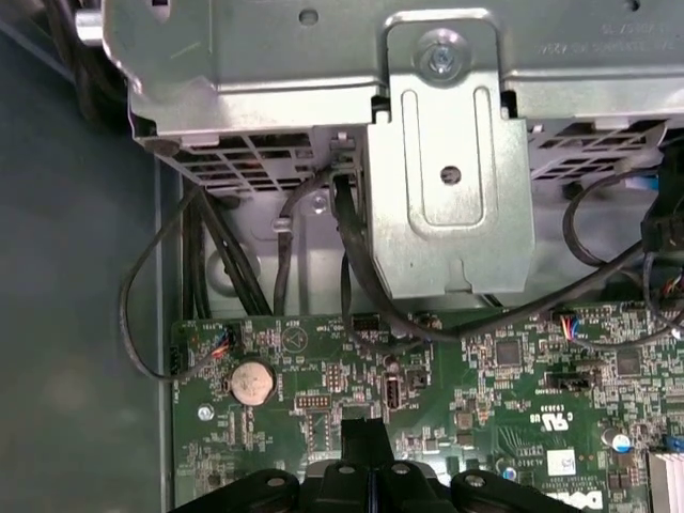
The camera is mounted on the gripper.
Check which of pixel x=277, y=210 and the metal drive cage seen at x=448, y=160 is farther from the camera.
Answer:
pixel x=277, y=210
What distance is pixel x=320, y=362 from the camera at? A rough figure will do.
Answer:
about 204 millimetres
How far away does pixel x=504, y=234 sit from the point where this was shot? A rough figure will do.
Answer:
about 125 millimetres
How far is pixel x=242, y=360 from where the picture was taken? A rough figure will do.
Answer:
about 200 millimetres
